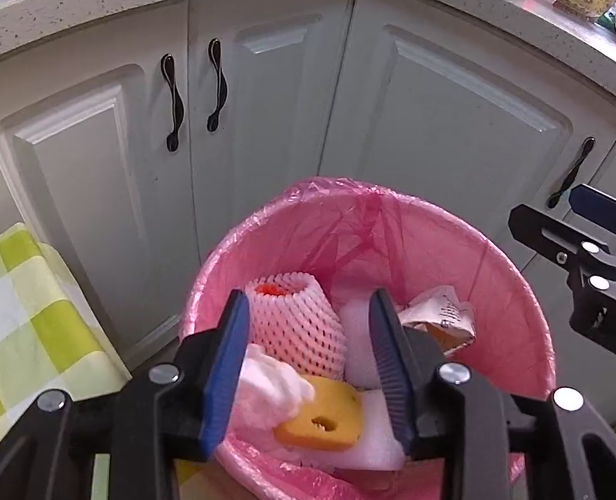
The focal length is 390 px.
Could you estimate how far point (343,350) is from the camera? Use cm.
31.6 cm, roughly.
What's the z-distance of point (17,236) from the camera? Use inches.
That's 11.6 in.
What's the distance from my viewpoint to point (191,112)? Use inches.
Depth: 17.3 in.
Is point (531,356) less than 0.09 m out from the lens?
No.
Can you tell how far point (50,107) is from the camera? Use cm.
The depth is 29.0 cm.
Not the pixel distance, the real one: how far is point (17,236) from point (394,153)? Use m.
0.577 m or so.
